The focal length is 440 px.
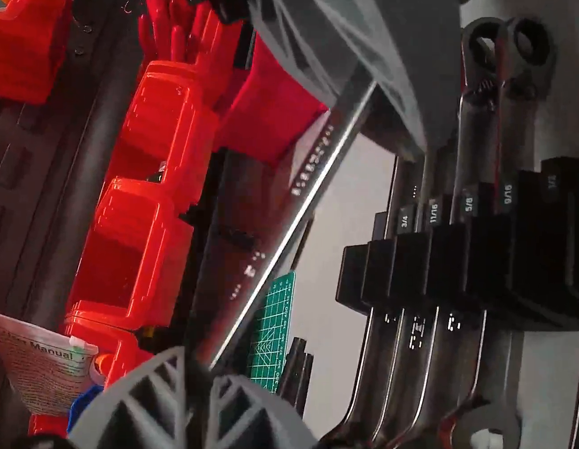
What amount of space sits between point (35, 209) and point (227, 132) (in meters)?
0.232

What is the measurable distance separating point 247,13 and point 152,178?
0.280 meters

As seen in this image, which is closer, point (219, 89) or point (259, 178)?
point (219, 89)

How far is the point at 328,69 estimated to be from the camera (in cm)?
11.3

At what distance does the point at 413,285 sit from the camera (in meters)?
0.191

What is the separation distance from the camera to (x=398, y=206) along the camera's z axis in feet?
0.738

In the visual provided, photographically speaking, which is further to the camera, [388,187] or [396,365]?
[388,187]

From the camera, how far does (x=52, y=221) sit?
0.439m

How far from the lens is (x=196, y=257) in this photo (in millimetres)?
572

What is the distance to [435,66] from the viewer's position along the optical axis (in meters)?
0.087

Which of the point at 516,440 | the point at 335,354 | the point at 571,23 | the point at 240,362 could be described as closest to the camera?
the point at 516,440

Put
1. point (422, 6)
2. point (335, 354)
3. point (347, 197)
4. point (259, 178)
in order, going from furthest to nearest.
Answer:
point (259, 178), point (347, 197), point (335, 354), point (422, 6)

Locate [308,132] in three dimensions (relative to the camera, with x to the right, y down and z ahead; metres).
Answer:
(0.020, -0.084, 0.405)

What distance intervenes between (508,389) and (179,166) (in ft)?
0.841

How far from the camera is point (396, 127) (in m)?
0.109

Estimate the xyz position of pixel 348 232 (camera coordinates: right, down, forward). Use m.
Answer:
(0.041, 0.005, 0.300)

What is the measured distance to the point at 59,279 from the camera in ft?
1.409

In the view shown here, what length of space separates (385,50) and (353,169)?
235 millimetres

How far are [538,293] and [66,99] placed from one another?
506 millimetres

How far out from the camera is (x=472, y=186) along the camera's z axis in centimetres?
18.6

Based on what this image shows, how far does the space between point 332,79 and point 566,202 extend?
0.092m

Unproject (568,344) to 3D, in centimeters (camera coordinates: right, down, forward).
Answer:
(9.9, 4.1, 15.3)
